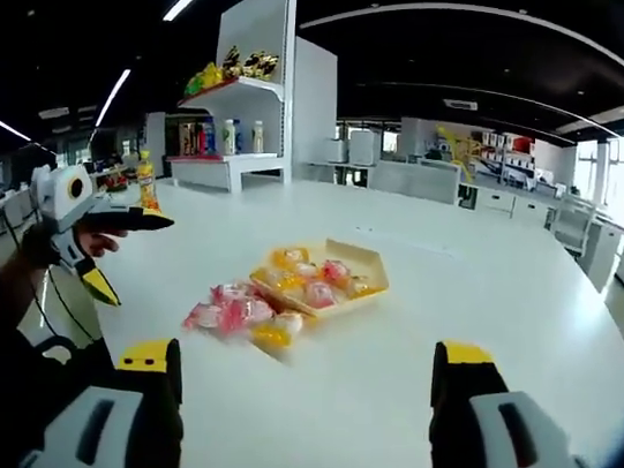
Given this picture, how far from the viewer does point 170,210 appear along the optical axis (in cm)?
77.2

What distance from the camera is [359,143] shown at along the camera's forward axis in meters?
2.484

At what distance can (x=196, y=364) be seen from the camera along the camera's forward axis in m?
0.212

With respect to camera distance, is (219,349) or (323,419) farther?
(219,349)

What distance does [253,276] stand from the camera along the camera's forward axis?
33.1cm

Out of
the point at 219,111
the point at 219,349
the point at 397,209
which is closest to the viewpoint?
the point at 219,349

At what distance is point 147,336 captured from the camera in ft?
0.768

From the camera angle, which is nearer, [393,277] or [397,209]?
[393,277]

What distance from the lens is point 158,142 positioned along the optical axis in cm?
519.2

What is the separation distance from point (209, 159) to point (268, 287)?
89.6 cm

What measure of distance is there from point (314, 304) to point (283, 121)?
109.4 centimetres

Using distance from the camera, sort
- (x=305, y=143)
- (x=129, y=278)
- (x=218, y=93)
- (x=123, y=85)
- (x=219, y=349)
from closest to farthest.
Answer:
(x=219, y=349) < (x=129, y=278) < (x=218, y=93) < (x=305, y=143) < (x=123, y=85)

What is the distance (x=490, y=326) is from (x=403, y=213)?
575mm

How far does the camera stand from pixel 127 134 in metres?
4.649

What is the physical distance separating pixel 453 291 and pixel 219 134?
124.2 cm

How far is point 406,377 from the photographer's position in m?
0.208

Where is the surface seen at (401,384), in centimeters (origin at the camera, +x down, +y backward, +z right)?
(15.3, -20.0, 9.2)

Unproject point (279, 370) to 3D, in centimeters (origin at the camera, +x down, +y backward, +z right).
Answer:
(14.1, -22.1, -3.2)

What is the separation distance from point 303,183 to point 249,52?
2.942 feet

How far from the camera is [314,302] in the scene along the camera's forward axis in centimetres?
29.7

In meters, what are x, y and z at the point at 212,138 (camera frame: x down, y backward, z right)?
(-0.520, -1.182, -0.542)

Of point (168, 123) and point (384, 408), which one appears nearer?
point (384, 408)

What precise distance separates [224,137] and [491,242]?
1.160 meters
